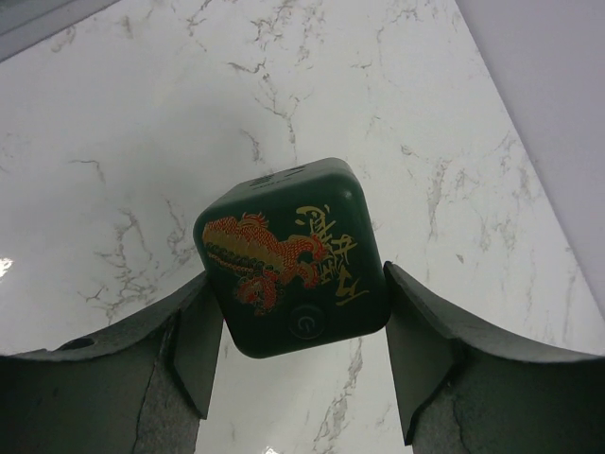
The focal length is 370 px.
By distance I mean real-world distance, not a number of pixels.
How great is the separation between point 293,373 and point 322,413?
3.8cm

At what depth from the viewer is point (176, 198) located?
7.63 inches

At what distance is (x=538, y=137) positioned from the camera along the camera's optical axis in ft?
1.29

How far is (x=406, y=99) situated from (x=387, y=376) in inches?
8.55

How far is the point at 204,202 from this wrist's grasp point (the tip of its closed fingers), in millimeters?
83

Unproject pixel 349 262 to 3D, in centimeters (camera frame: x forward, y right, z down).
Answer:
(11.6, 1.3, 1.1)

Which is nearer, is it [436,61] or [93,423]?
[93,423]

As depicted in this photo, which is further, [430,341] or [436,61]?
[436,61]

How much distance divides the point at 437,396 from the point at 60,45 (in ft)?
0.68

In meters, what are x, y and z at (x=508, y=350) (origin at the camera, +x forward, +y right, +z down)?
(0.067, 0.037, 0.022)

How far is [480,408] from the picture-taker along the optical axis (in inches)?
2.50

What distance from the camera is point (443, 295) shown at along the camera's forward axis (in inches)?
12.36

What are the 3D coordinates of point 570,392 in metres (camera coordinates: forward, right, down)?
(0.046, 0.033, 0.021)

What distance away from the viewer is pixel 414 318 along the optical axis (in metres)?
0.10

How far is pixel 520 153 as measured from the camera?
400mm

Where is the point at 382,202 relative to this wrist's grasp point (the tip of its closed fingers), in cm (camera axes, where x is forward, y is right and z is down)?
(12.9, 5.7, -3.8)

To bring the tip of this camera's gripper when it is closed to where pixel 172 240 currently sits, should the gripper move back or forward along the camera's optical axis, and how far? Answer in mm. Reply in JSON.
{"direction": "forward", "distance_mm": 42}

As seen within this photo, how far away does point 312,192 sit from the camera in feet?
0.37

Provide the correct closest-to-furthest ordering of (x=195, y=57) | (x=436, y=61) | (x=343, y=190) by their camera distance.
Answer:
(x=343, y=190), (x=195, y=57), (x=436, y=61)

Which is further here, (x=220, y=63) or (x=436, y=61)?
(x=436, y=61)

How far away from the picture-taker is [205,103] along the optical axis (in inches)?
8.08

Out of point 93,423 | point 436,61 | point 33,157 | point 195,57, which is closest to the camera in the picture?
point 93,423

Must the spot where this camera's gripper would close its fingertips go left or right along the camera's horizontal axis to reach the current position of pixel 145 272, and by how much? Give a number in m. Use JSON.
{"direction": "left", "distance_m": 0.079}

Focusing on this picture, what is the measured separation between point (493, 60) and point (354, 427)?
1.178ft

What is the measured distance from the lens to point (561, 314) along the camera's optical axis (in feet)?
1.44

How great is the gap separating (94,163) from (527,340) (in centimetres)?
18.4

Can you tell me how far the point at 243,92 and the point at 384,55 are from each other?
132mm
